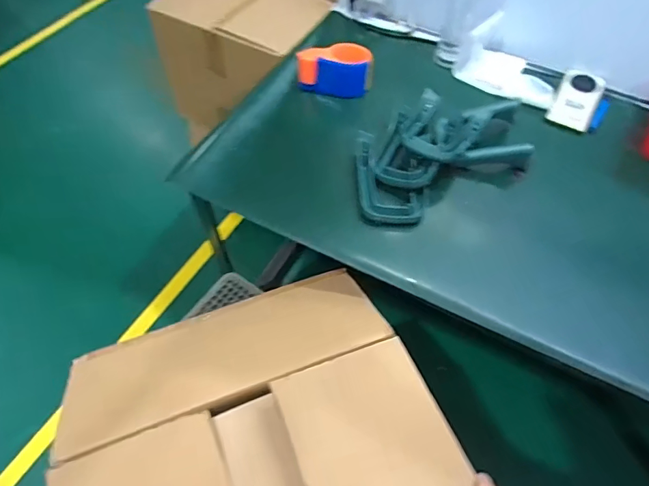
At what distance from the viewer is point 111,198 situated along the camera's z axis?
1986 millimetres

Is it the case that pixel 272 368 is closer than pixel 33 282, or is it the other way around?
pixel 272 368

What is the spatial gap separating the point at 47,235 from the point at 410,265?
1602 millimetres

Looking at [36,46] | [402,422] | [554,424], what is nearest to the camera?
[402,422]

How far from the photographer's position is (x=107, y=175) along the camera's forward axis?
197.6 cm

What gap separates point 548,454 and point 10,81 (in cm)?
250.7

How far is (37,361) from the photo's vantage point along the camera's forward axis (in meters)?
1.721

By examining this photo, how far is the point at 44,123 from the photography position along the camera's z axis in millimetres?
1861

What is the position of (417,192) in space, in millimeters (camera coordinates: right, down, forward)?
(157, -86, 743)

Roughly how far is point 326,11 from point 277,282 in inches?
31.51

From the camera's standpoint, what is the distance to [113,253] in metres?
1.953

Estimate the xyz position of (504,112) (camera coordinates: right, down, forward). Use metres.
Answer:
(0.334, -0.243, 0.814)

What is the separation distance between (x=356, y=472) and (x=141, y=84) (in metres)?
1.996

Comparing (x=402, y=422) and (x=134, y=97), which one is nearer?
(x=402, y=422)

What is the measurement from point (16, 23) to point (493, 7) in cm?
212.2

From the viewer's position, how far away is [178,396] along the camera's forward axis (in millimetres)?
645

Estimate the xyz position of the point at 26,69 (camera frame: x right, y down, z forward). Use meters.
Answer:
(-1.312, -0.765, 1.929)

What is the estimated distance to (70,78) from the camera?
6.246ft

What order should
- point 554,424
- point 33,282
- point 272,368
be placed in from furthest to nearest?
point 33,282
point 554,424
point 272,368

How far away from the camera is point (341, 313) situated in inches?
30.04

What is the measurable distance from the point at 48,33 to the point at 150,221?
937 mm

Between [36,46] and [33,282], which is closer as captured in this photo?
[33,282]

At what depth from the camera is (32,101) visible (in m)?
1.883
